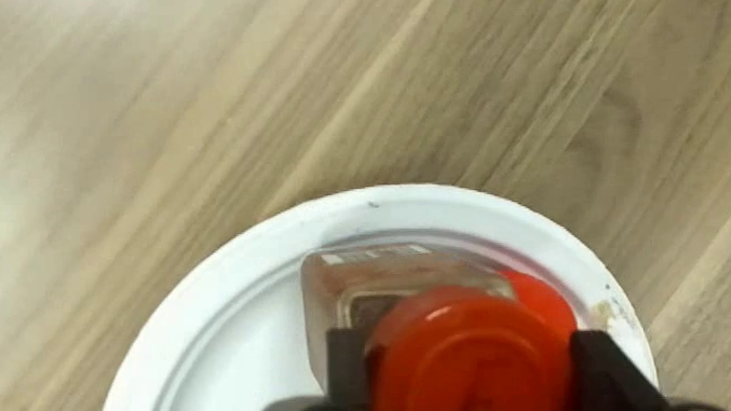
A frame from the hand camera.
The camera is separated from pixel (203, 220) by 283 mm.
The distance separating pixel (32, 63) and pixel (535, 72) is roughly 180 mm.
The distance from the camera to pixel (32, 63) is 265 mm.
The picture puts pixel (69, 234) at a depth of 273 mm.
In camera coordinates, pixel (424, 242) has a depth of 286 mm.
The distance between the lens and pixel (30, 242) is 270 mm.
The z-distance from the camera to pixel (91, 351) is 278 mm.
